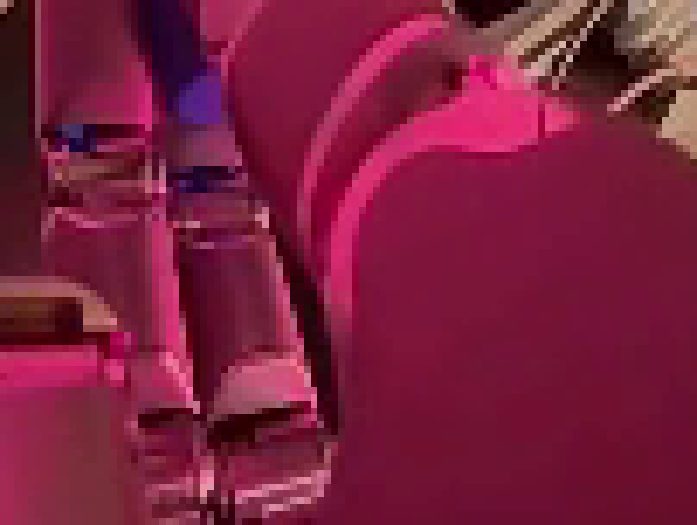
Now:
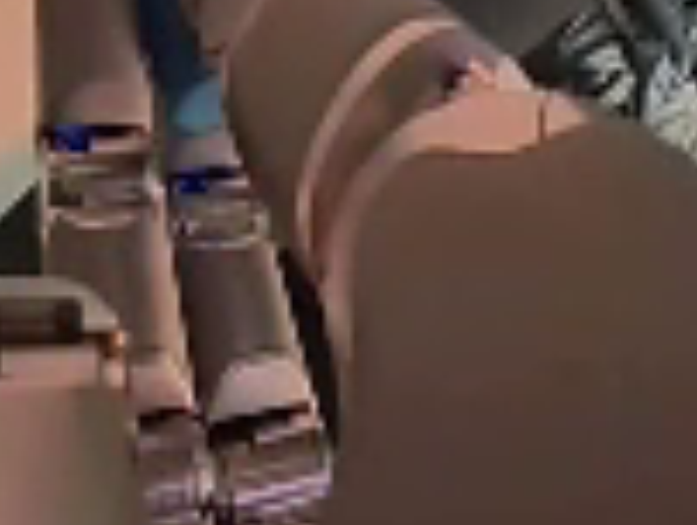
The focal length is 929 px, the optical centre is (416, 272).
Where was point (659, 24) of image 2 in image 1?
out of view
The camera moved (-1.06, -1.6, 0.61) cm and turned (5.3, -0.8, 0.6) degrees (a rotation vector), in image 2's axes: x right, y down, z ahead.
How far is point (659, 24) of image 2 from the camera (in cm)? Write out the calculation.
In image 1: out of view, so can't triangulate
Depth by eye ≈ 126.7 cm
